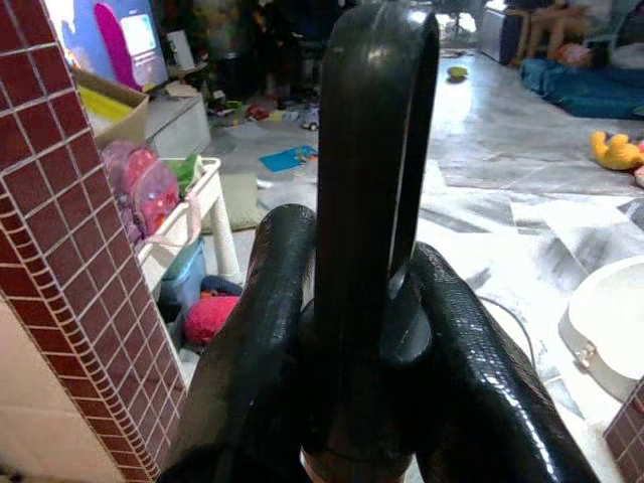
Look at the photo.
[request] Next: the spot at (206,288) or the spot at (34,454), which is closer to the camera?
1) the spot at (206,288)
2) the spot at (34,454)
[reply] 2
[request] For the spot at (544,230) and the spot at (508,314), whose distance to the camera is larger?
1) the spot at (544,230)
2) the spot at (508,314)
[reply] 1
[request] Of the spot at (625,219) and the spot at (516,321), which is a longer way from the camera?
1) the spot at (516,321)
2) the spot at (625,219)
[reply] 2
[request] Tell me the distance from the viewpoint to the spot at (93,242).
1) 168 cm
2) 57 cm
3) 98 cm
[reply] 2
